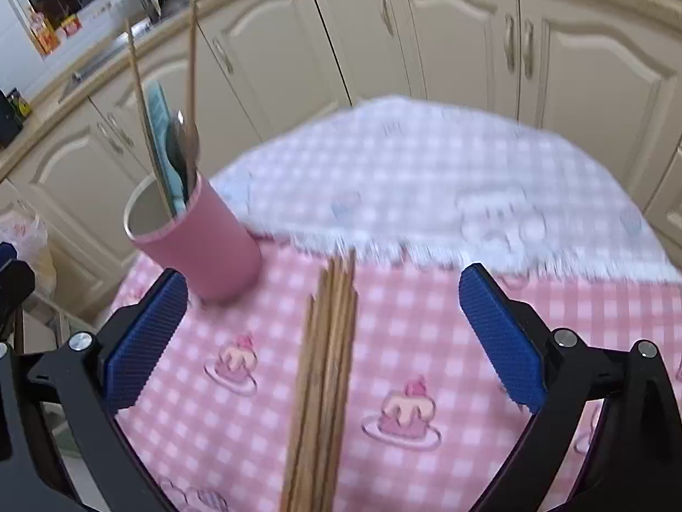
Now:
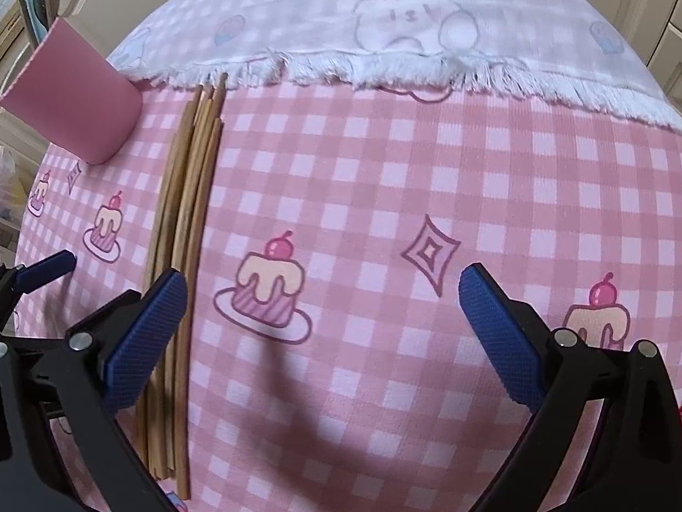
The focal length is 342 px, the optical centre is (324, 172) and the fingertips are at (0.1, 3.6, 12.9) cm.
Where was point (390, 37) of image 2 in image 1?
[486, 231]
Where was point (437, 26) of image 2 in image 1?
[518, 222]
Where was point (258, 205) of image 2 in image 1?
[396, 359]
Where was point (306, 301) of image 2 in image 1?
[436, 422]
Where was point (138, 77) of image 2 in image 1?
[260, 232]
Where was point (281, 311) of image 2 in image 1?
[418, 430]
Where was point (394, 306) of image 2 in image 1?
[493, 419]
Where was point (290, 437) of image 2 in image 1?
[421, 509]
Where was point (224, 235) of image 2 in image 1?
[369, 380]
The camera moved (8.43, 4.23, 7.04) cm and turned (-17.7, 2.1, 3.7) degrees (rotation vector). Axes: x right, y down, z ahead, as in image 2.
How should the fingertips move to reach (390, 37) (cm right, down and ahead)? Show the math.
Match in image 1: (486, 231)
Lens distortion: too large to triangulate
Depth ≈ 19.2 cm
Right of the camera ≈ 4.0 cm
Down from the camera ≈ -8.2 cm
Offset = (right, down, depth) − fingertips = (4.0, -8.2, 19.2) − (0.1, 3.6, 12.9) = (3.9, -11.8, 6.3) cm
Is that point where the fingertips would close? no
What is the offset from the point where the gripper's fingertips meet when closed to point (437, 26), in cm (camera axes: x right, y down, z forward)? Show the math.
Match in image 1: (518, 222)
Lens distortion: too large to triangulate
Depth ≈ 18.5 cm
Right of the camera ≈ 6.8 cm
Down from the camera ≈ -8.8 cm
Offset = (right, down, depth) − fingertips = (6.8, -8.8, 18.5) − (0.1, 3.6, 12.9) = (6.7, -12.4, 5.6) cm
Is that point where the fingertips would close? no
